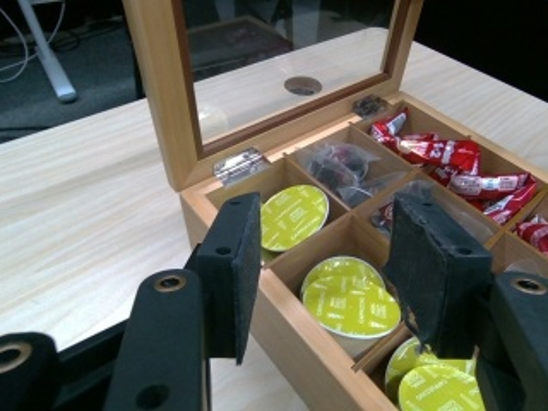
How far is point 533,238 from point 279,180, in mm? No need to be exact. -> 173
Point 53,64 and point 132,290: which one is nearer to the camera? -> point 132,290
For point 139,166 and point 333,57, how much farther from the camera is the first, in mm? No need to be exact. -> 87
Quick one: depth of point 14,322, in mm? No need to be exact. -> 260
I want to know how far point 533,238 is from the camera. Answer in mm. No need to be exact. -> 222
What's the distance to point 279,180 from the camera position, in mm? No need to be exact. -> 279
